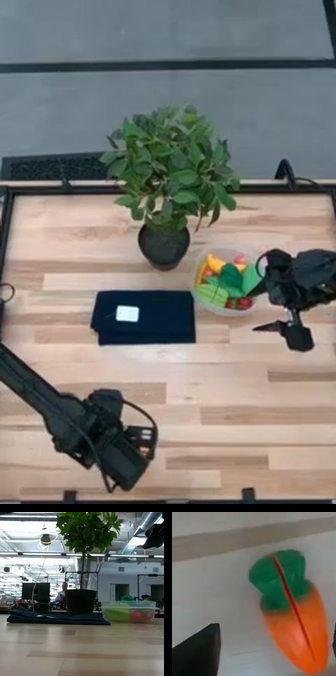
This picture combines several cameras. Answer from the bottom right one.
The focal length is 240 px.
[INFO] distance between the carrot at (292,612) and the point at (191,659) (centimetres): 7.8
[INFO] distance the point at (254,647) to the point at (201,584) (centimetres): 6.4
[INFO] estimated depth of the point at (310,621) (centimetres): 13.9
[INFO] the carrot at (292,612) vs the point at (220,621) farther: point at (220,621)
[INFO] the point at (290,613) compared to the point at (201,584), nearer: point at (290,613)
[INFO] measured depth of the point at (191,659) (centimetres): 7.1
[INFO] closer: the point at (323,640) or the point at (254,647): point at (323,640)
